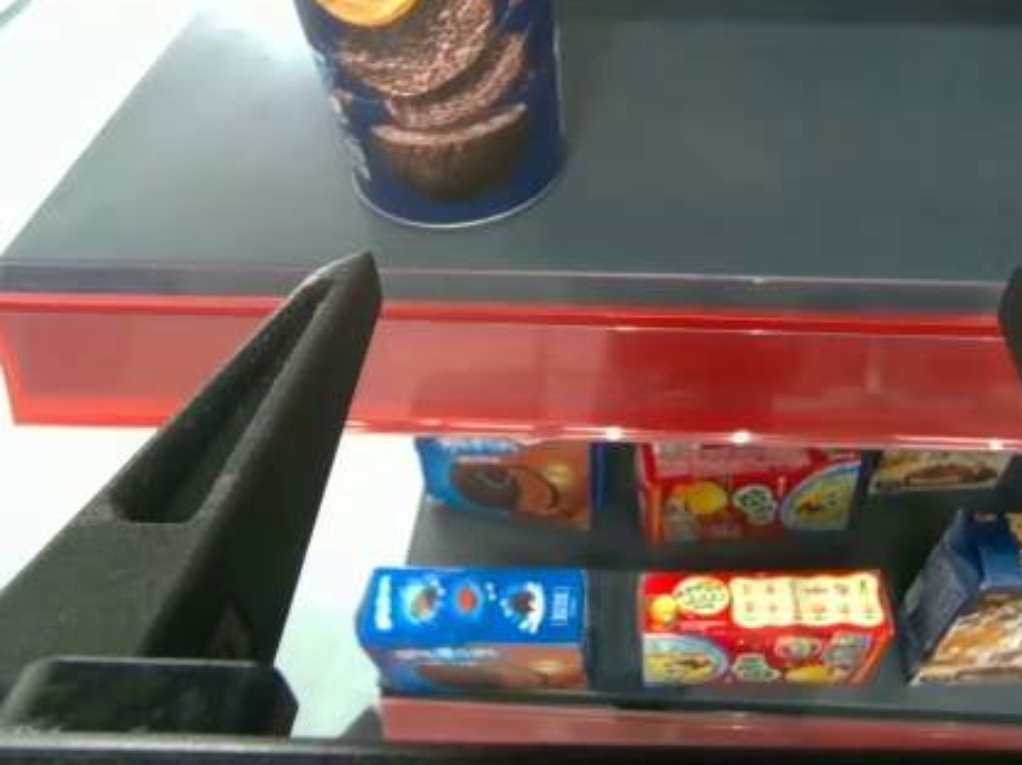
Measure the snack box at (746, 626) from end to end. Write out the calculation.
True size ≈ 14.4 cm
Edge pixels: (644, 626), (891, 626)
Apparent size = 891 - 644 = 247 px
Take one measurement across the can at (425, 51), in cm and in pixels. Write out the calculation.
True size ≈ 6.0 cm
Edge pixels: (317, 59), (554, 43)
Apparent size = sqrt((554 - 317)^2 + (59 - 43)^2) = 238 px
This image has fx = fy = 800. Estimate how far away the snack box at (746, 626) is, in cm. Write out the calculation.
Depth = focal length * true size / apparent size = 800 * 14.4 / 247 = 46.6 cm
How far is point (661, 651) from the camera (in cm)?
47.9
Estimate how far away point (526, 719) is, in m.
0.514
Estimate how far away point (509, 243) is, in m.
0.225
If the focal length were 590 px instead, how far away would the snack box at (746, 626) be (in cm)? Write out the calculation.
Depth = focal length * true size / apparent size = 590 * 14.4 / 247 = 34.4 cm
